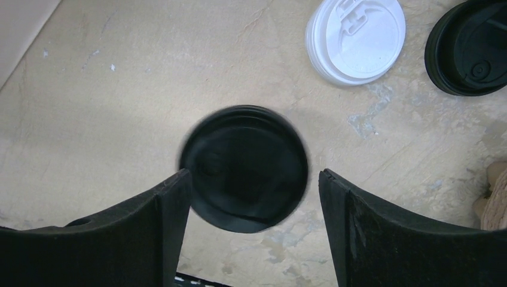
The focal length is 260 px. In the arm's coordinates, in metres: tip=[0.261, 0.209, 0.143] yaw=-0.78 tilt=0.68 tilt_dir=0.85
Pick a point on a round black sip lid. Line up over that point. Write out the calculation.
Round black sip lid: at (243, 158)
Going straight down, the gripper lands at: (256, 169)
Offset right in the picture ≈ -0.008 m
Offset up in the picture ≈ 0.006 m
Picture right, in the arm's axes = (cos(yaw), sin(yaw)) = (cos(-0.78), sin(-0.78)) = (0.711, -0.703)
Picture up, in the arm's axes = (-sin(yaw), cos(yaw)) = (0.703, 0.711)
Move = offset right × picture right + offset up × picture up = -0.008 × (0.711, -0.703) + 0.006 × (0.703, 0.711) = (-0.001, 0.010) m
Target = tip + move = (0.261, 0.209) + (-0.001, 0.010) = (0.260, 0.219) m
Distance to move = √((-0.001)² + 0.010²) = 0.010 m
Lined up to begin with (within 0.02 m)? 0.010 < 0.02, so yes
